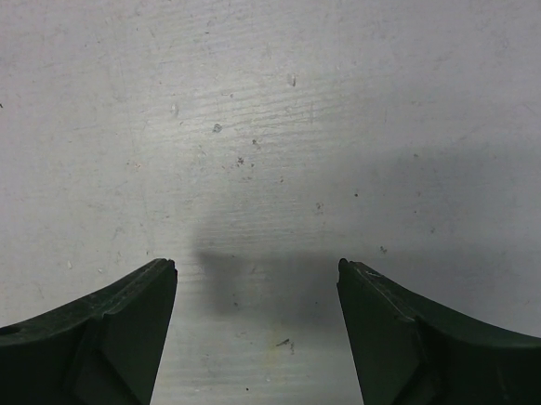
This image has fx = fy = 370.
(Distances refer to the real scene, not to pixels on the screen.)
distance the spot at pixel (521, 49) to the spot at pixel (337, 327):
13.1 cm
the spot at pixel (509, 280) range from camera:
14.8 cm
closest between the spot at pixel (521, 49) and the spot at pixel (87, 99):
the spot at pixel (521, 49)
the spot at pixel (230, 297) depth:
16.7 cm
